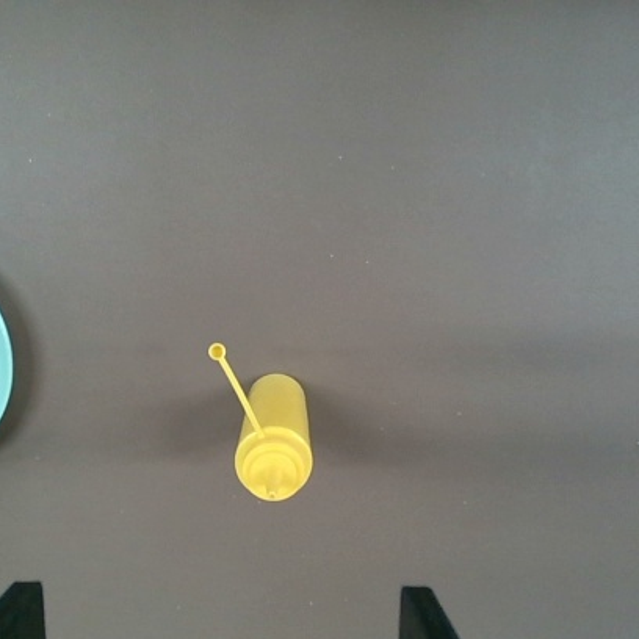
(1) To get my fingers lined up with the yellow squeeze bottle at pixel (x=274, y=447), which way and how far do I move sideways?
Solution: 0.017 m to the right, approximately.
(2) 0.26 m forward along the gripper axis — would that still leave it short of the yellow squeeze bottle at pixel (x=274, y=447)? Yes or no?
Solution: No
